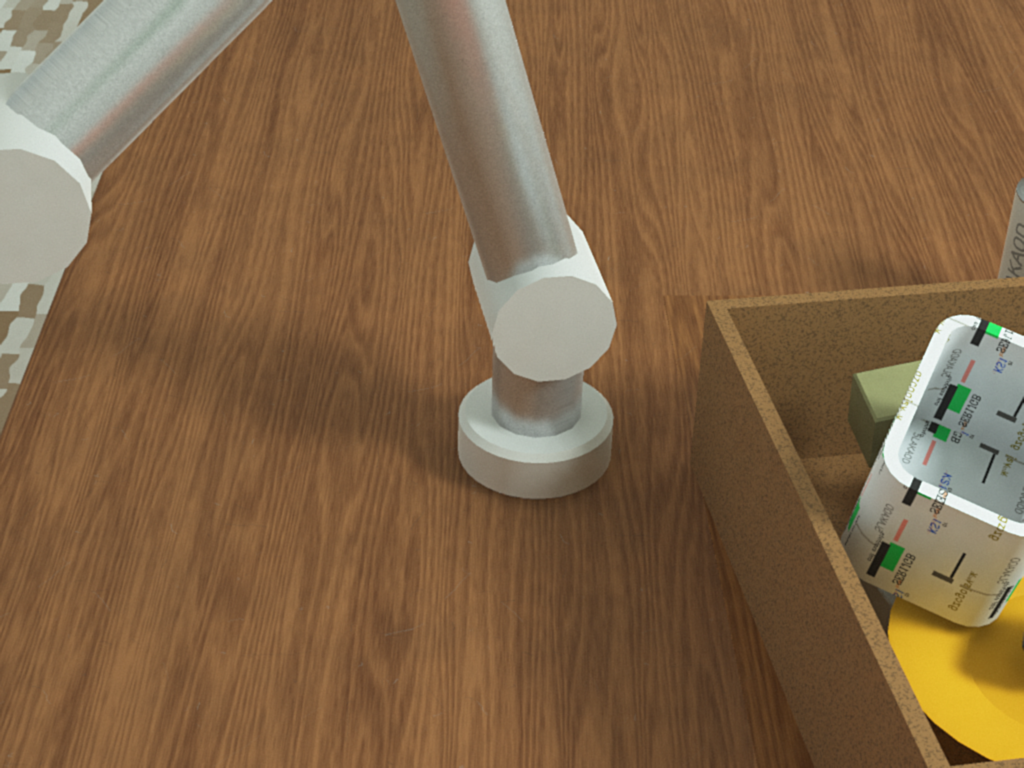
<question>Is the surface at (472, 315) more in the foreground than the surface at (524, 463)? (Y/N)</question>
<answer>N.</answer>
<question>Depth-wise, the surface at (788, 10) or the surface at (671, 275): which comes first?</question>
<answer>Of the surface at (788, 10) and the surface at (671, 275), the camera is closer to the surface at (671, 275).</answer>
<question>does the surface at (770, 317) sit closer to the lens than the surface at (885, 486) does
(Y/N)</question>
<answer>N.</answer>
